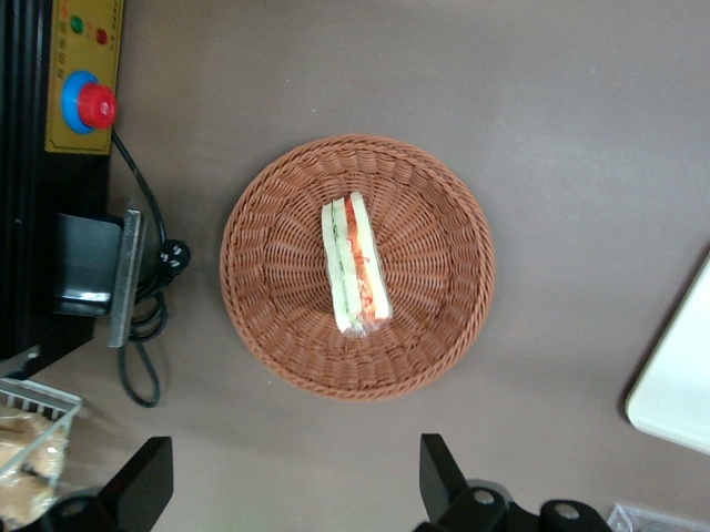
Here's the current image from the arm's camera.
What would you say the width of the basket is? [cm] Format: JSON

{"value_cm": 29.2}

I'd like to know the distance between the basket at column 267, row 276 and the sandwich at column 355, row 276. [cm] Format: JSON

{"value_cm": 13.7}

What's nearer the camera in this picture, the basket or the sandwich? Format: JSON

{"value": "sandwich"}

